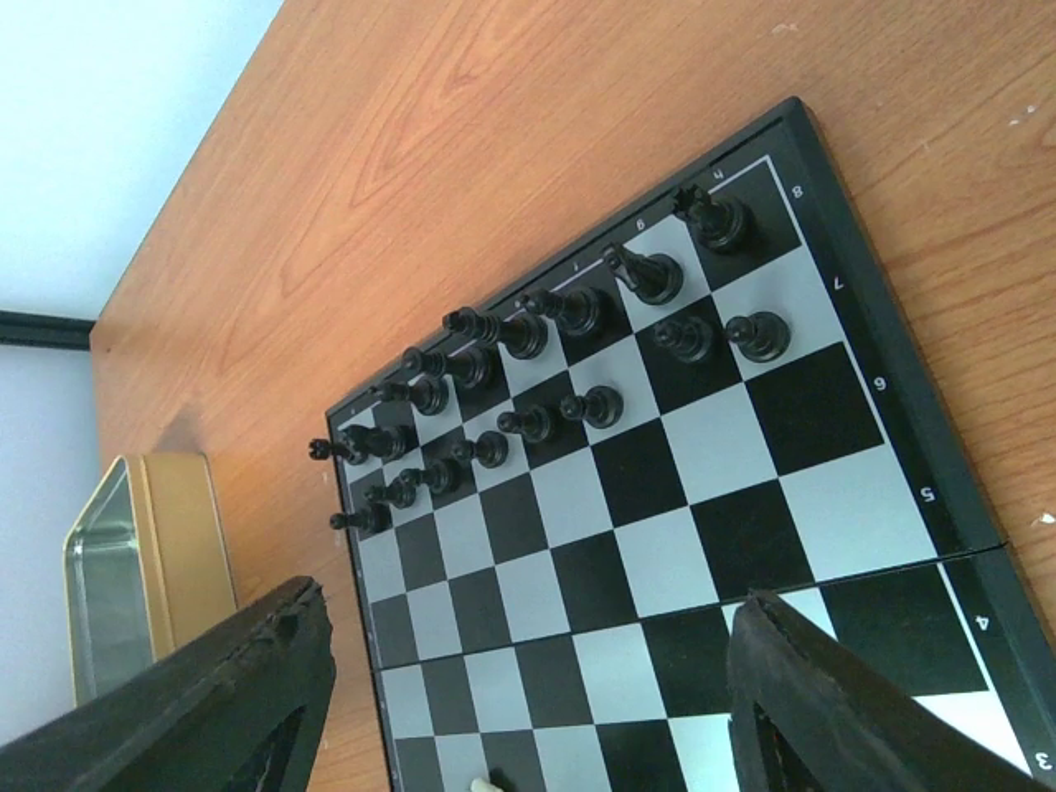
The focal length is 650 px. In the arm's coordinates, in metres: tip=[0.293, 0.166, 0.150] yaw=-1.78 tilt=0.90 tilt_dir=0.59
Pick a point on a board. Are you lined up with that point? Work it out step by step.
Board: at (548, 603)
Going straight down, the gripper lands at: (823, 533)
Gap right in the image ≈ -0.103 m
Gap up in the image ≈ -0.034 m
Image right, in the arm's axes = (cos(yaw), sin(yaw)) = (cos(-1.78), sin(-1.78)) = (-0.208, -0.978)
Image up, in the arm's axes = (-sin(yaw), cos(yaw)) = (0.978, -0.208)
Move = gap right * image right + gap up * image up = -0.103 * (-0.208, -0.978) + (-0.034) * (0.978, -0.208) = (-0.012, 0.108) m
Target = tip + move = (0.293, 0.166) + (-0.012, 0.108) = (0.281, 0.274) m
Distance to move = sqrt((-0.012)^2 + 0.108^2) = 0.109 m
Lined up (within 0.02 m)? 0.109 >= 0.02, so no
